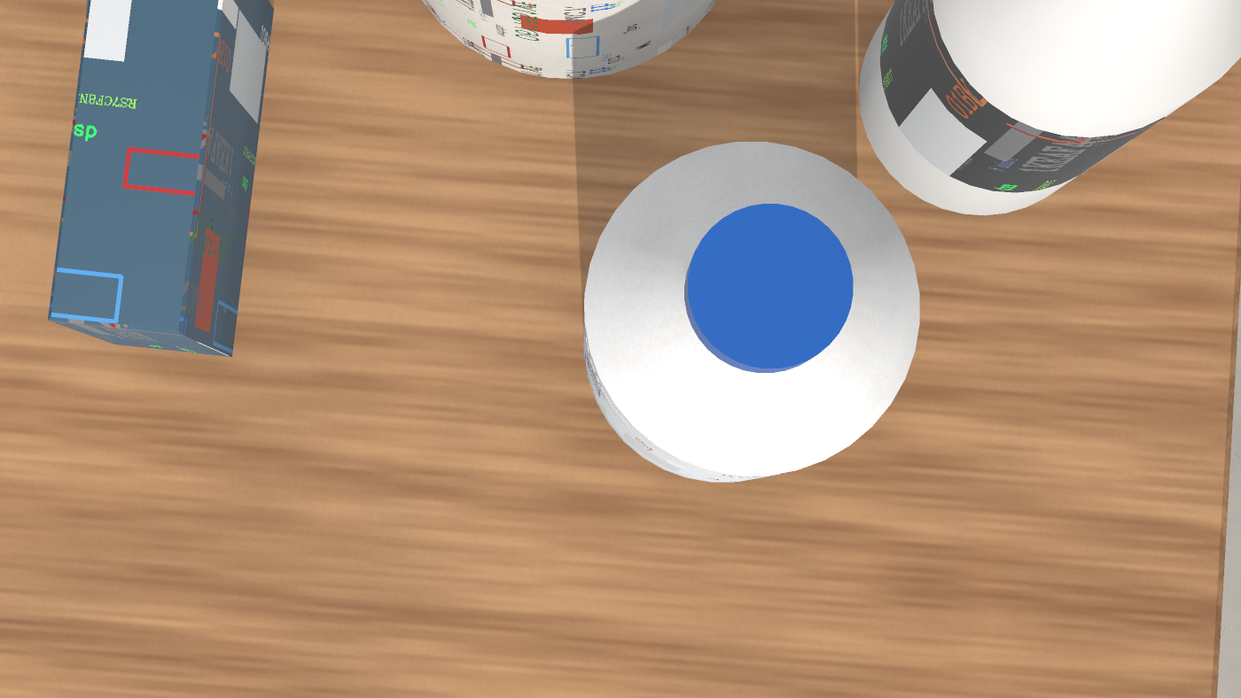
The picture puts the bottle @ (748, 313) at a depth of 40.6 centimeters.
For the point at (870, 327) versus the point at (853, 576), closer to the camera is the point at (870, 327).
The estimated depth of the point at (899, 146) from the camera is 52.4 centimeters.
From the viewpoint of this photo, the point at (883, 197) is 55.2 centimeters away.
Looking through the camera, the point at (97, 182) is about 47.8 centimeters away.
